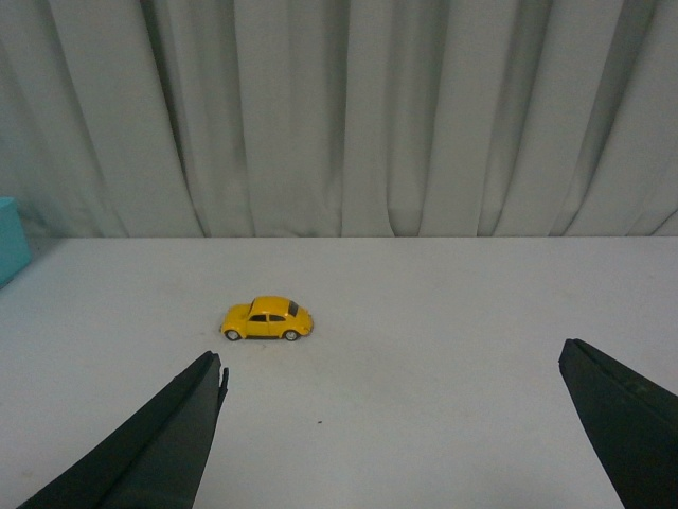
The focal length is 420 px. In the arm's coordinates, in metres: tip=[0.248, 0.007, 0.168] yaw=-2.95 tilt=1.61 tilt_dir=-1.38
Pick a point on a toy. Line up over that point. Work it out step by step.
Toy: at (271, 317)
Spot straight below the gripper: below the image
Error right in the image ≈ -0.086 m
Error up in the image ≈ 0.296 m
Image right, in the arm's axes = (cos(yaw), sin(yaw)) = (cos(-2.95), sin(-2.95)) = (-0.982, -0.190)
Image up, in the arm's axes = (-sin(yaw), cos(yaw)) = (0.190, -0.982)
Move = error right × image right + error up × image up = -0.086 × (-0.982, -0.190) + 0.296 × (0.190, -0.982) = (0.141, -0.274) m
Goal = tip + move = (0.248, 0.007) + (0.141, -0.274) = (0.389, -0.267) m
Distance to move = √(0.141² + (-0.274)²) = 0.308 m
Lined up before moving (within 0.02 m)? 0.308 ≥ 0.02, so no
